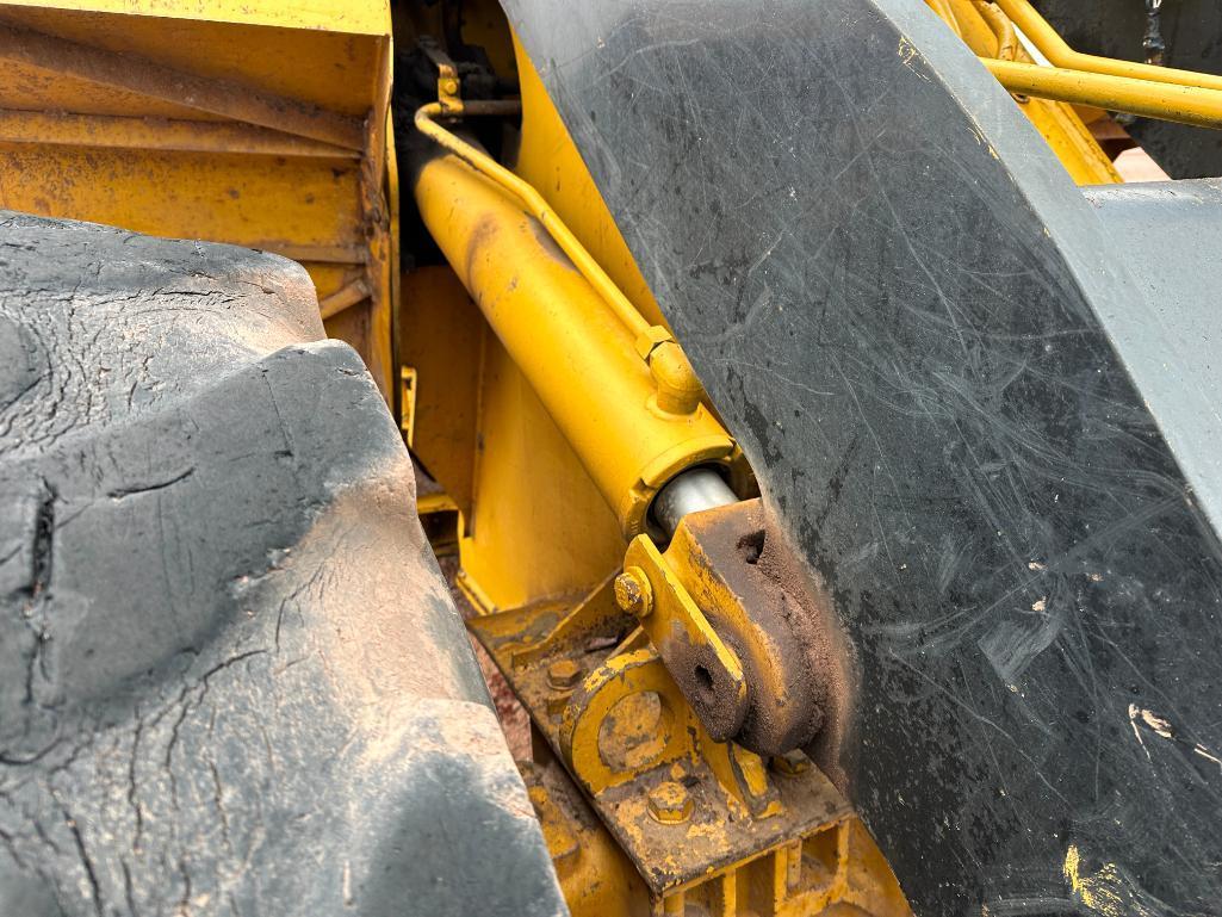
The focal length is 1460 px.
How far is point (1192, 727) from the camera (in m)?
0.789
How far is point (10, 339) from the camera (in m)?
0.866
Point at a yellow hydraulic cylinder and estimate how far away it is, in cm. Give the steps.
Pixel: (568, 341)
Edge pixels: (425, 158), (674, 474)
Apparent size = sqrt((674 - 425)^2 + (474 - 158)^2) = 402 px
Real size: about 34.5 cm
Depth = focal length * real size / apparent size = 1460 * 34.5 / 402 = 125.3 cm
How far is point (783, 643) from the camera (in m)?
0.968
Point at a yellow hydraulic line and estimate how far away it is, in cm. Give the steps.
Pixel: (531, 203)
Edge pixels: (435, 103), (647, 330)
Apparent size = sqrt((647 - 435)^2 + (330 - 103)^2) = 311 px
Real size: about 27.8 cm
Depth = focal length * real size / apparent size = 1460 * 27.8 / 311 = 130.5 cm
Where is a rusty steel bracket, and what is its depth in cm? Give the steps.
Pixel: (650, 745)
Edge pixels: (492, 614), (779, 849)
Apparent size = sqrt((779 - 492)^2 + (849 - 614)^2) = 371 px
Real size: about 29.6 cm
Depth = focal length * real size / apparent size = 1460 * 29.6 / 371 = 116.5 cm
